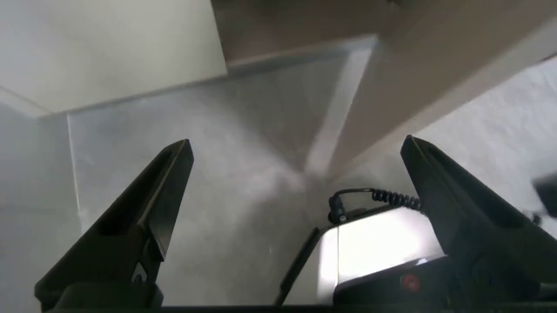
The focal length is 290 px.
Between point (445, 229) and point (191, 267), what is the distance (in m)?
0.643

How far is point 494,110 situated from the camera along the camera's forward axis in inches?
29.93

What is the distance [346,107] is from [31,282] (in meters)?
0.762

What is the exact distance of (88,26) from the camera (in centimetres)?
41.6

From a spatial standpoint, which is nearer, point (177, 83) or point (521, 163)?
point (177, 83)

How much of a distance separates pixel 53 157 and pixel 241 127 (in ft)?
1.378

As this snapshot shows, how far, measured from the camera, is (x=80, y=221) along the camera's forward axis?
0.644 m

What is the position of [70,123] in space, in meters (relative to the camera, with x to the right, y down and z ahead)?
(-0.495, -0.086, 0.678)

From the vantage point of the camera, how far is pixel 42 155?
23.10 inches

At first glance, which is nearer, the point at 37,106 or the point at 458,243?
the point at 458,243

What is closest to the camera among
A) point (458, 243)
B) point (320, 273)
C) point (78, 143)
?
point (458, 243)

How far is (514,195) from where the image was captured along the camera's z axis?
28.39 inches

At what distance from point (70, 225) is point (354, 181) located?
66.2 cm

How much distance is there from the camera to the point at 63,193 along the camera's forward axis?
62.1 cm

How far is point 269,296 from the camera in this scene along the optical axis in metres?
0.647

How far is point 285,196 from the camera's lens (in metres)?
0.695

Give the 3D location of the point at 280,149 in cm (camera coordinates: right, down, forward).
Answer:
(1.1, -2.4, 72.1)

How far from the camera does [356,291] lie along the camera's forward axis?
0.439 m

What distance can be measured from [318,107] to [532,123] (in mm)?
583

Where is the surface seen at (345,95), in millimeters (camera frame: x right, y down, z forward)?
(187, -173, 759)

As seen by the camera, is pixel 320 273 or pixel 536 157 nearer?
pixel 320 273

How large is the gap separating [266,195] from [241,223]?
91 millimetres

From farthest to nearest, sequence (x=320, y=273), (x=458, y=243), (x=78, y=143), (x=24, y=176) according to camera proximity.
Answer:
(x=78, y=143) → (x=24, y=176) → (x=320, y=273) → (x=458, y=243)
